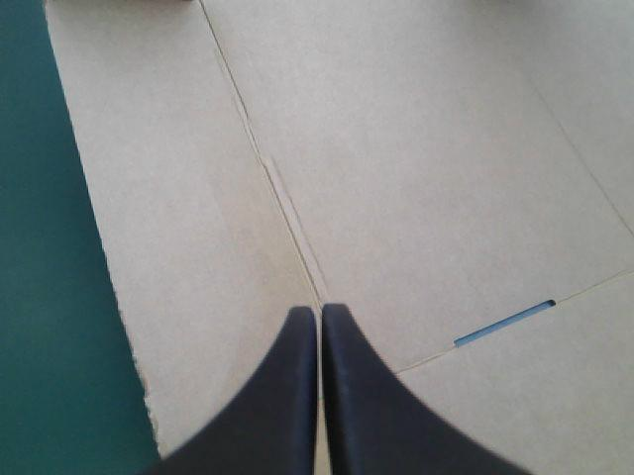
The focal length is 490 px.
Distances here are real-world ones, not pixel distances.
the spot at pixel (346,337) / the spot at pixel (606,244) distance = 9.3 inches
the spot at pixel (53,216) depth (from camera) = 12.3 inches
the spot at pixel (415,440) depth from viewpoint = 2.5 inches
